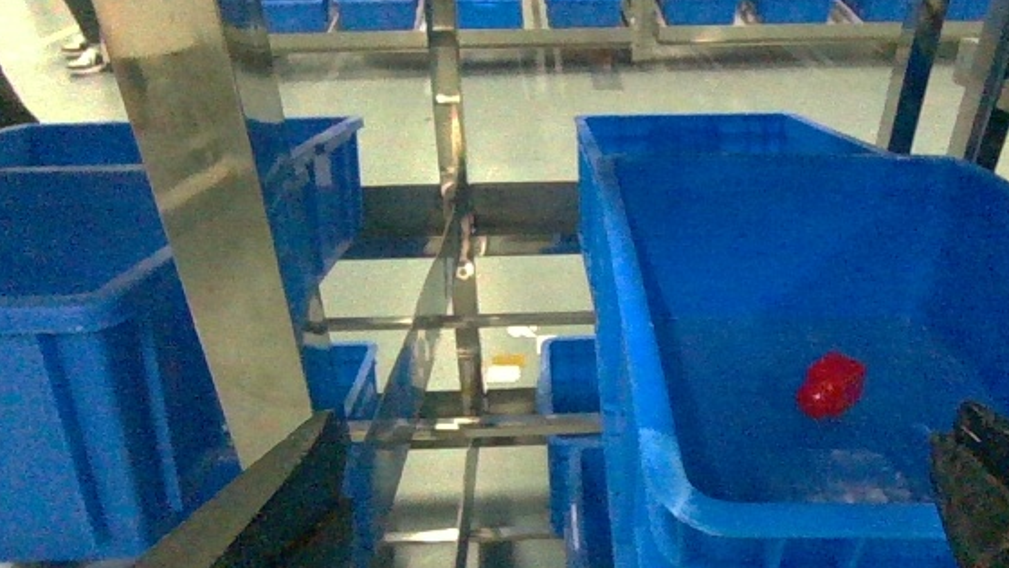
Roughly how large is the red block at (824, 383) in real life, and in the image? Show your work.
Physical size ≈ 4.6 cm
Edges: (805, 375), (858, 399)
Apparent size = √((858 − 805)² + (399 − 375)²) = 58 px
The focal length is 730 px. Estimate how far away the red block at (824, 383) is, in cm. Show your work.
Distance = focal length × physical size ÷ apparent size = 730 × 4.6 ÷ 58 = 57.9 cm
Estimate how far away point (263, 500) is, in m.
0.078
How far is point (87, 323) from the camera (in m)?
0.365
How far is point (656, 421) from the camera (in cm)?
28.4
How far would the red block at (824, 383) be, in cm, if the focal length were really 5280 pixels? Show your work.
Distance = focal length × physical size ÷ apparent size = 5280 × 4.6 ÷ 58 = 418.8 cm
